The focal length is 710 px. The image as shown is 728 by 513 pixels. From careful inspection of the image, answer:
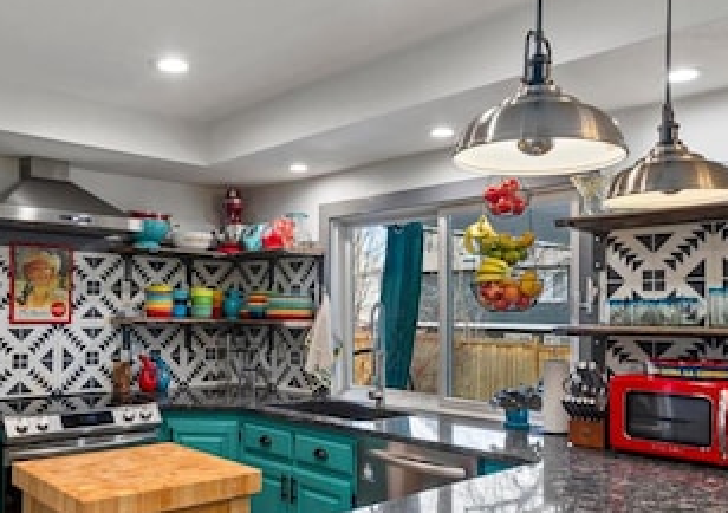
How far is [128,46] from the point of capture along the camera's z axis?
282 cm

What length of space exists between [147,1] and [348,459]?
1.98 metres

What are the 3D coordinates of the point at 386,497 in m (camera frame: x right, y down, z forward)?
(0.09, 1.01, 2.90)

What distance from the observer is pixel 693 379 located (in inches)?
96.4

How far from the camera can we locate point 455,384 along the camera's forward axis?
3.66 meters

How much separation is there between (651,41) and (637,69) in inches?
9.6

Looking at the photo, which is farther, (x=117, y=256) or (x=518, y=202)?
(x=117, y=256)

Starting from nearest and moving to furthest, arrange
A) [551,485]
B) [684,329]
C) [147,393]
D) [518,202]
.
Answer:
[551,485] < [684,329] < [518,202] < [147,393]

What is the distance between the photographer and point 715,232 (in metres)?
2.70

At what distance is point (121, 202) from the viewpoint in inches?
164

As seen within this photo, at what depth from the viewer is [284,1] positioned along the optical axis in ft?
8.19

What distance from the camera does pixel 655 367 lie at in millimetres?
2594

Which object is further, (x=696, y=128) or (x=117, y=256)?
(x=117, y=256)

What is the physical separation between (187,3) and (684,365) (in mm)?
2088

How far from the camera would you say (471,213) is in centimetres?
371

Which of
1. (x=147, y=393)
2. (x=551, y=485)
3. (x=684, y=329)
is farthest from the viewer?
(x=147, y=393)

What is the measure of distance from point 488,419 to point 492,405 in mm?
87

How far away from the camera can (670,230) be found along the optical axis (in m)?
2.80

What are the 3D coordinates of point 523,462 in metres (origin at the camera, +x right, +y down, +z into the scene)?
(0.55, 0.72, 2.49)

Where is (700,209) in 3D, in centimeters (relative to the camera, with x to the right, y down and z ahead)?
(109, -14, 250)

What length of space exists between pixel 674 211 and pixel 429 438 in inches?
47.6

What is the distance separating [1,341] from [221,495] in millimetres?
2127

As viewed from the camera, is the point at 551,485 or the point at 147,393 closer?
the point at 551,485
